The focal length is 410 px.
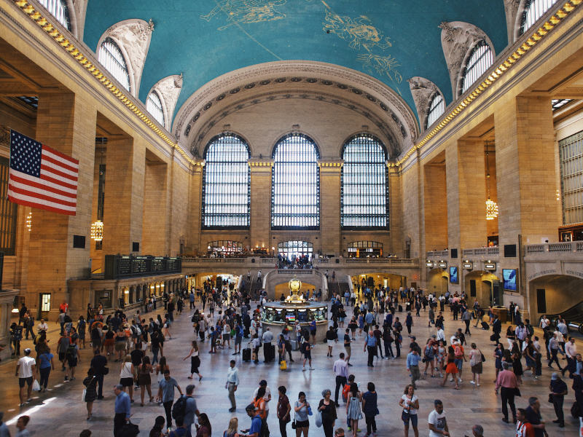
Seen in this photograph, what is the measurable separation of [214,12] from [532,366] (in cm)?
2613

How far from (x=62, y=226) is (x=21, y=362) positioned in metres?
12.5

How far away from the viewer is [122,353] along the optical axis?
12695 millimetres

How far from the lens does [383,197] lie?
44094 mm

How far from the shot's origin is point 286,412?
6.84m

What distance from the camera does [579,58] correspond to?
1681cm

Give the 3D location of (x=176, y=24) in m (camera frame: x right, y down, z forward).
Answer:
(-7.45, -12.60, 26.34)

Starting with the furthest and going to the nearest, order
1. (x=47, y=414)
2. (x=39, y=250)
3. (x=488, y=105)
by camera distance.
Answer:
(x=488, y=105), (x=39, y=250), (x=47, y=414)

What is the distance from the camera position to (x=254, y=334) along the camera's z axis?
12.6 metres

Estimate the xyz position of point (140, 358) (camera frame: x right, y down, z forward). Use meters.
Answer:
(-3.61, 3.35, 9.69)

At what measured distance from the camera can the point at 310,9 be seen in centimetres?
2775

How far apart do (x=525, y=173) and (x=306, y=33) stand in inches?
759

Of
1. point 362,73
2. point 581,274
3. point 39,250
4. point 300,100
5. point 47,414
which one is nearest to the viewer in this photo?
point 47,414

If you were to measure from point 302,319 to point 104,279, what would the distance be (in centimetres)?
1069

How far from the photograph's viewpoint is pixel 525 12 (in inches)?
778

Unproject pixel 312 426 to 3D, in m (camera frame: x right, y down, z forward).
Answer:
(0.42, 4.06, 7.92)

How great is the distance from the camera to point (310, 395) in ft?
30.8

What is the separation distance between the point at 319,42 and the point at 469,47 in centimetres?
1187

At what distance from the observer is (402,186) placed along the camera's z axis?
42031mm

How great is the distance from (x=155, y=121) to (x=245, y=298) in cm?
1558

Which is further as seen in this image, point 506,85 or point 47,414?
point 506,85

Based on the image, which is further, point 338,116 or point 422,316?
point 338,116

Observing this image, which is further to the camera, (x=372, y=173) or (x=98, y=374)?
(x=372, y=173)
